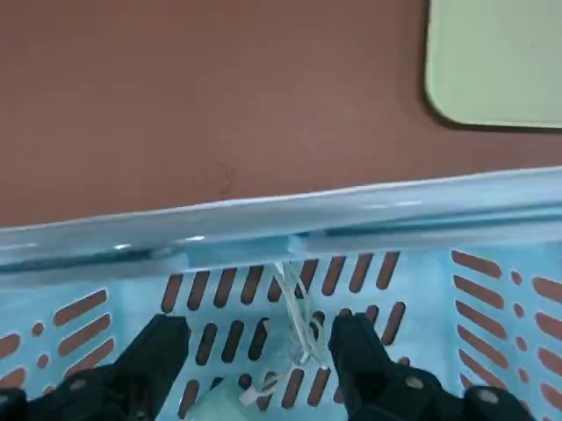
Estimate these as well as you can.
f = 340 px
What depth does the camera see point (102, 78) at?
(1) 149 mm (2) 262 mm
2
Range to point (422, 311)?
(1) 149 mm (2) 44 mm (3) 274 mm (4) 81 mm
3
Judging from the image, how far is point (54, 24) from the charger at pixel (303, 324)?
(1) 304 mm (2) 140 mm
1
